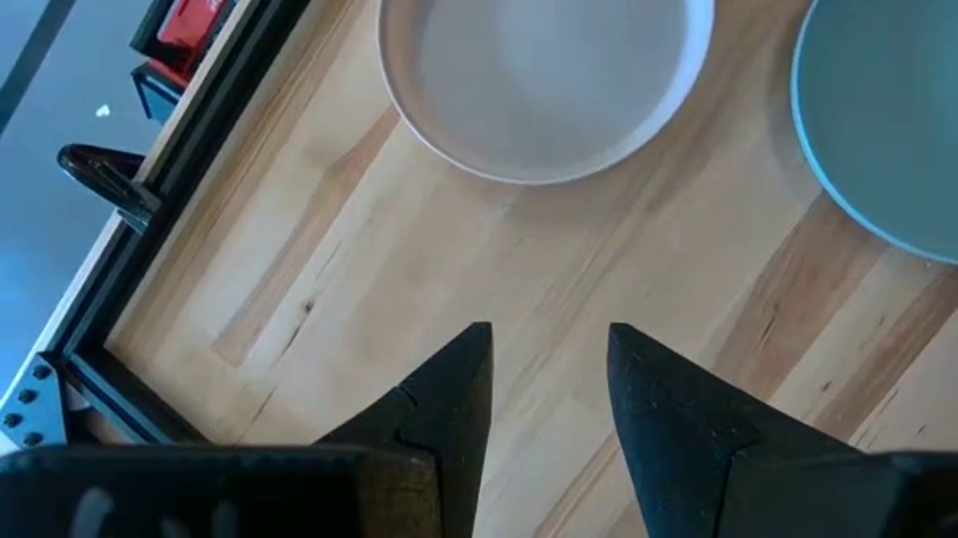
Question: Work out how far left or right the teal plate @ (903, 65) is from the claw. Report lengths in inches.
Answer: 7.7 inches right, approximately.

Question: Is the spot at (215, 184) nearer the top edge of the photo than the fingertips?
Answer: Yes.

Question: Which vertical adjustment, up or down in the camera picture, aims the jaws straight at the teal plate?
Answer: Should be up.

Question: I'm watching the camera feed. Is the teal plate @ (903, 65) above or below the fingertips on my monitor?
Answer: In the photo, the teal plate @ (903, 65) is above the fingertips.

